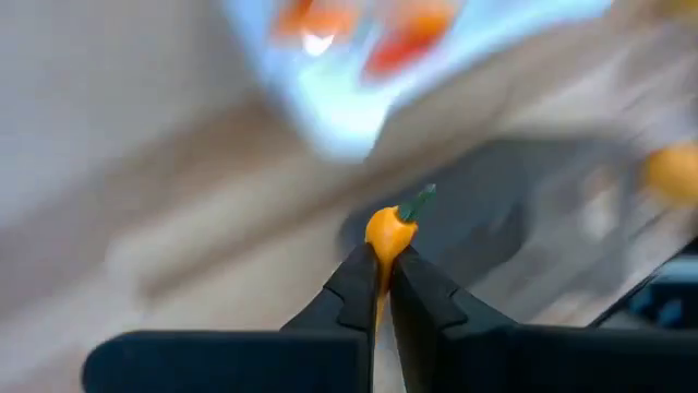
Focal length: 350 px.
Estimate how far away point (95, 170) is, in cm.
17.3
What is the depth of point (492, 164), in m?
0.289
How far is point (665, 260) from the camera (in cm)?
49.5
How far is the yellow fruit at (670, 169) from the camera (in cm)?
36.3
